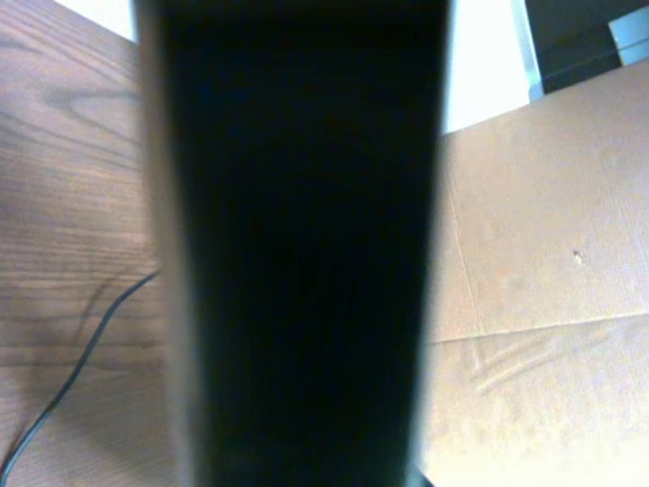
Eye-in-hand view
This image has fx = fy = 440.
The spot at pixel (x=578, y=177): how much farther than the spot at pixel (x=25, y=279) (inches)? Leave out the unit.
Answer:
17.4
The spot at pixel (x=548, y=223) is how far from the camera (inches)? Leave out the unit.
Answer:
31.3
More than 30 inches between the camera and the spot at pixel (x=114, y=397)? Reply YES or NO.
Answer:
NO
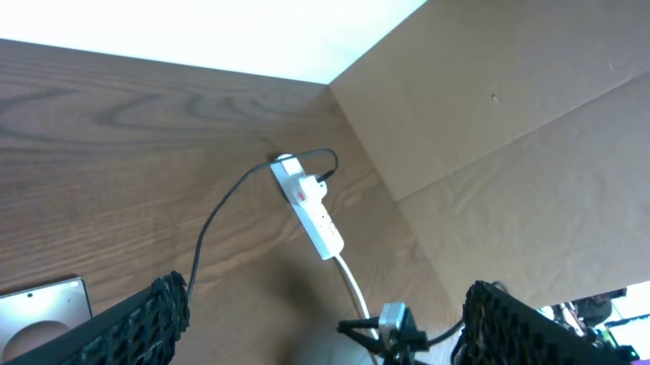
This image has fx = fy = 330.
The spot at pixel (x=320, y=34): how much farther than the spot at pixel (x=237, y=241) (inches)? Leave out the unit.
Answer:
9.8
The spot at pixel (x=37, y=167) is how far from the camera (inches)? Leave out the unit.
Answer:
13.1
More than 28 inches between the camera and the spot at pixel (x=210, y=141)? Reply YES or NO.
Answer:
NO
